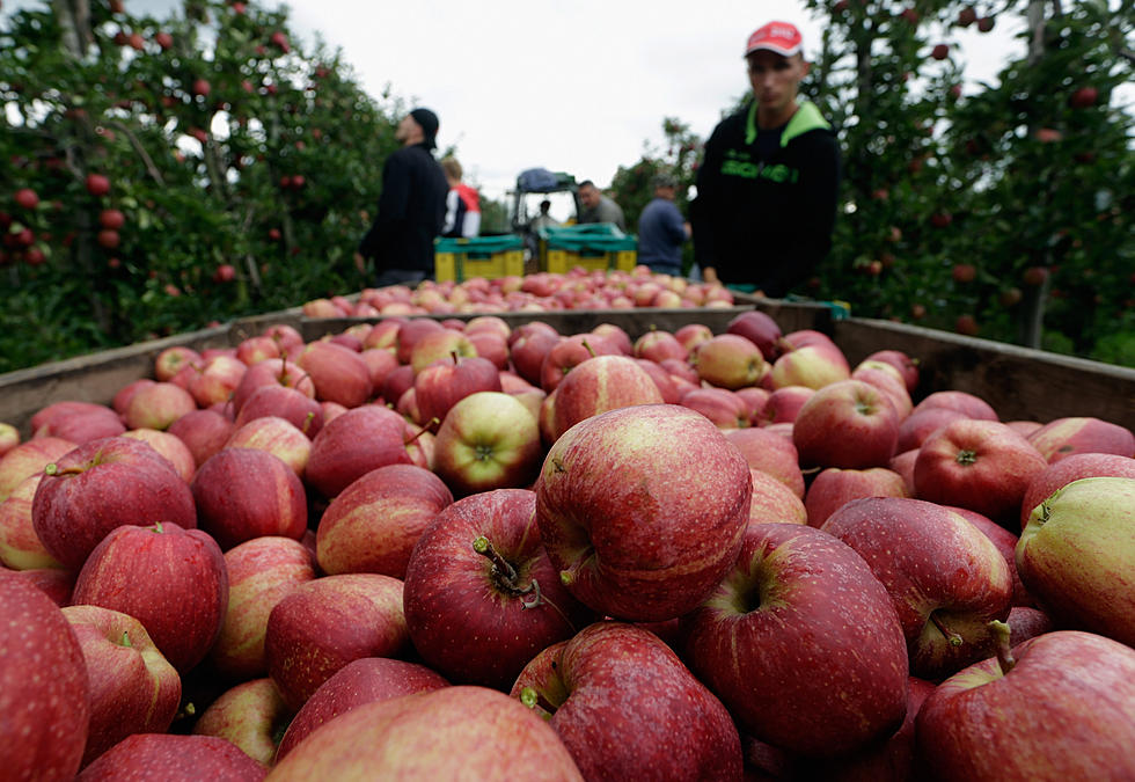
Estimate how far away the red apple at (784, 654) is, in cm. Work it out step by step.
Endpoints: (800, 524), (800, 755)
True size: about 8.1 cm
Size in pixels = 755 - 524 = 231 px
Focal length: about 560 px
Distance = focal length * true size / size in pixels = 560 * 8.1 / 231 = 19.6 cm
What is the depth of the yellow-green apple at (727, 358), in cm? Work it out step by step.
Endpoints: (694, 364), (768, 364)
True size: about 8.7 cm
Size in pixels = 768 - 694 = 74 px
Distance = focal length * true size / size in pixels = 560 * 8.7 / 74 = 65.8 cm
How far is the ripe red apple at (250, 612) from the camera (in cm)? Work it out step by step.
Endpoints: (272, 536), (254, 676)
True size: about 8.2 cm
Size in pixels = sqrt((272 - 254)^2 + (676 - 536)^2) = 141 px
Distance = focal length * true size / size in pixels = 560 * 8.2 / 141 = 32.6 cm
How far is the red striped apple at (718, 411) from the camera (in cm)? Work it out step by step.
Endpoints: (688, 391), (746, 425)
True size: about 6.4 cm
Size in pixels = sqrt((746 - 688)^2 + (425 - 391)^2) = 67 px
Distance = focal length * true size / size in pixels = 560 * 6.4 / 67 = 53.5 cm
